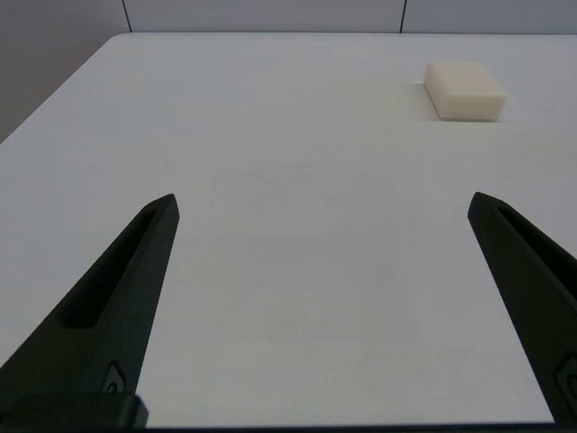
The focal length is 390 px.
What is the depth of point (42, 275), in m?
0.24
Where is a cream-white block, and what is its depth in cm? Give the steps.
Pixel: (465, 91)
Edge pixels: (426, 89), (505, 92)
Size in pixels = sqrt((505 - 426)^2 + (92 - 89)^2) = 79 px
True size ≈ 7.6 cm
Depth = focal length * true size / size in pixels = 390 * 7.6 / 79 = 37.5 cm
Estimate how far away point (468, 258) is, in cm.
25.4
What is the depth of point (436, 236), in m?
0.27
